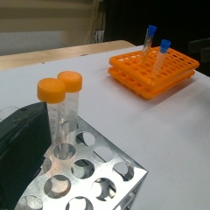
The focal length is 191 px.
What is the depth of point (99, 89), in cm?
39.3
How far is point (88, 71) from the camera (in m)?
0.444
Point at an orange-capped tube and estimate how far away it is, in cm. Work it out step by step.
Position in the image: (58, 94)
Opposite edges: (38, 90), (65, 90)
Size in the image = 65 - 38 = 27 px
Real size ≈ 1.9 cm
Depth = focal length · real size / size in the image = 191 · 1.9 / 27 = 13.4 cm
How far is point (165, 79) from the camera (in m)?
0.391
